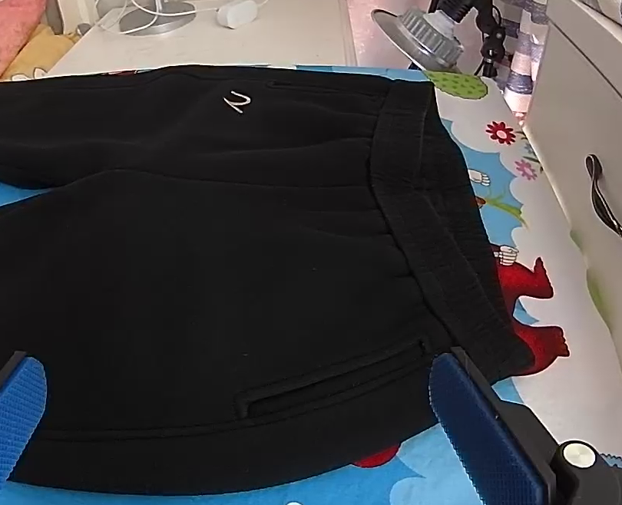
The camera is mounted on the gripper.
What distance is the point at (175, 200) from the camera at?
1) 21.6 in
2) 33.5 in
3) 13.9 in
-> 3)
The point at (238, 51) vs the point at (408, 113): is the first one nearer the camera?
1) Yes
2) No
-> 2)
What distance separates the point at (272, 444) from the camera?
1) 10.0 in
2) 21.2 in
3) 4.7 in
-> 1)
